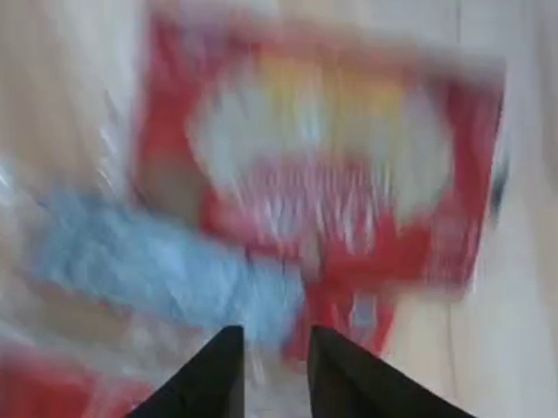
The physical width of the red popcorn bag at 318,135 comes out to 0.103 m.
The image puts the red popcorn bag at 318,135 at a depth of 0.220 m.
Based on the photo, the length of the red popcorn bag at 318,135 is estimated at 0.169 m.
